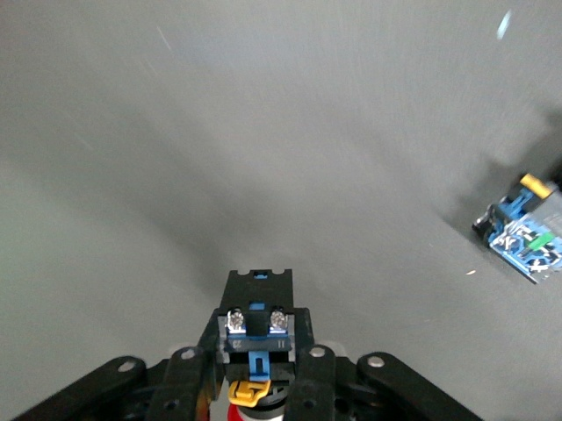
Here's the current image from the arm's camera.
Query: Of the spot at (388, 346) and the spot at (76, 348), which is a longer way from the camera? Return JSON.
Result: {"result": "spot at (76, 348)"}
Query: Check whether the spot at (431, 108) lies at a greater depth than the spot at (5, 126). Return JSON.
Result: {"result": false}
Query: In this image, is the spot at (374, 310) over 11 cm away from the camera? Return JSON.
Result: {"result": true}
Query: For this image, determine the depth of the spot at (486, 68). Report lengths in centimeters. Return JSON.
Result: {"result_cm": 17.3}
